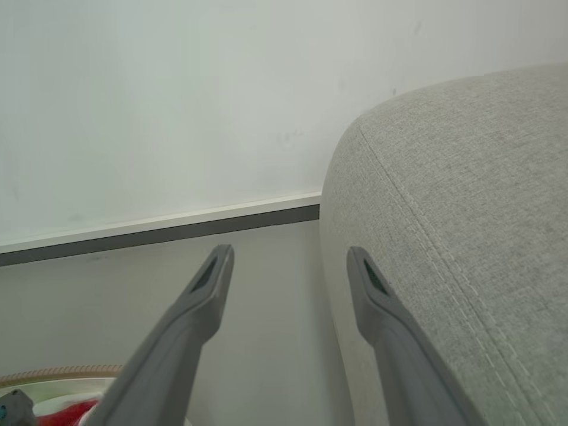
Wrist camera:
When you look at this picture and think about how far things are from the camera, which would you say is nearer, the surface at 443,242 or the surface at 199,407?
the surface at 443,242

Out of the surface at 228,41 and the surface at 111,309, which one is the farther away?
the surface at 111,309

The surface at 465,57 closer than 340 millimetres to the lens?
nope

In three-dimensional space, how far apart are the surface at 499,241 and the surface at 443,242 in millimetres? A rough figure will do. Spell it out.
twenty-four millimetres

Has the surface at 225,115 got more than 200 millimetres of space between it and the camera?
yep

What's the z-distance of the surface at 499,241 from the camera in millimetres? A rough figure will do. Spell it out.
one hundred twenty-four millimetres

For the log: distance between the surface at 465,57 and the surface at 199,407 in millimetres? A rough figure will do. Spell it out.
six hundred ninety-five millimetres

